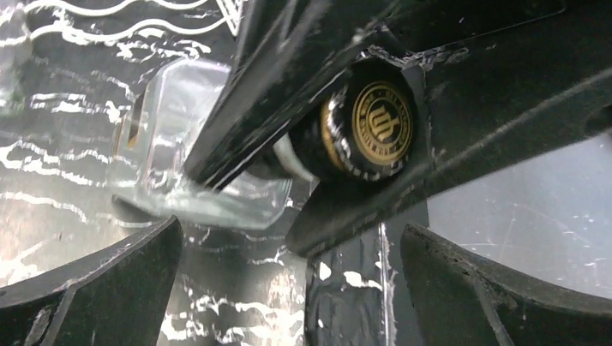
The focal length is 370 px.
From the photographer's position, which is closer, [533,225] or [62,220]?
[62,220]

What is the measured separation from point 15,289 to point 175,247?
0.069 m

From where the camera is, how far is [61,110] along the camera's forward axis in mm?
334

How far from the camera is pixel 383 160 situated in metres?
0.084

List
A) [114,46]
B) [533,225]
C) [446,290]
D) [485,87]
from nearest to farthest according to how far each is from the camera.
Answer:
[485,87] → [446,290] → [114,46] → [533,225]

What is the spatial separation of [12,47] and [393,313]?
40.0 cm

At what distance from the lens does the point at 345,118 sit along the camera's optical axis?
0.258 ft

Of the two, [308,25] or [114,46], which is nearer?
[308,25]

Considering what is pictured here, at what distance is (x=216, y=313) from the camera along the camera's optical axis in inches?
11.42

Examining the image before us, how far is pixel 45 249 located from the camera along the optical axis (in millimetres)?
275

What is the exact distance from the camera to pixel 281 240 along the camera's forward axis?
0.337m

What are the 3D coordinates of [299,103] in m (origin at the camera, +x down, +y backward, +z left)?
(-0.014, -0.076, 0.001)

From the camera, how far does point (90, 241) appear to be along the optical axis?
28.8 centimetres

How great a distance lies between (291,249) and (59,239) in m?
0.262

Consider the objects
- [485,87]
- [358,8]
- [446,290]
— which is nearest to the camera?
[358,8]

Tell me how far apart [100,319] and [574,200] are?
55.3cm

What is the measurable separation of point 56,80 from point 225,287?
0.839 ft

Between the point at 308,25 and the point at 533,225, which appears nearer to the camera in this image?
the point at 308,25

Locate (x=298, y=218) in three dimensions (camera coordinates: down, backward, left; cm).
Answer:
(1.4, -10.9, 0.2)

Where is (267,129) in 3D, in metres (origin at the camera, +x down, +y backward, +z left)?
(-0.009, -0.079, 0.008)

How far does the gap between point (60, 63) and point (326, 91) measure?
0.384 m

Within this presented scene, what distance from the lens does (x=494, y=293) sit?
8.2 centimetres

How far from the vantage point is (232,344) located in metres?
0.282
